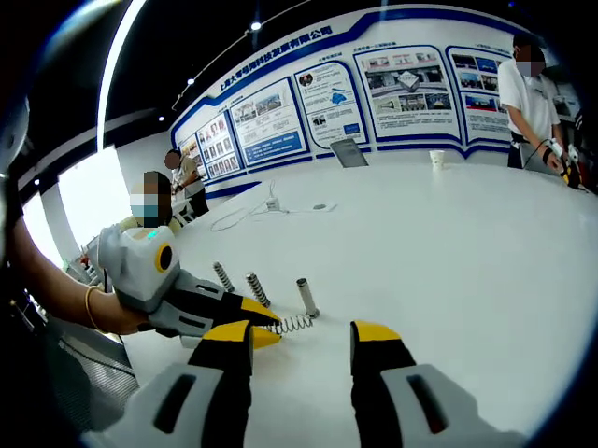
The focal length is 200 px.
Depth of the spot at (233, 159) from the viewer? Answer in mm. 3066 millimeters
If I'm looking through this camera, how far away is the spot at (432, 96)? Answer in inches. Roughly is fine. 51 inches
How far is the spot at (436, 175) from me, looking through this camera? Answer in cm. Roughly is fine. 62 centimeters
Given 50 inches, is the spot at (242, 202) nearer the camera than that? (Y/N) Y
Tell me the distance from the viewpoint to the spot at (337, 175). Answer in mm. 936 millimeters
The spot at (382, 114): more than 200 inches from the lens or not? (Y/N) N
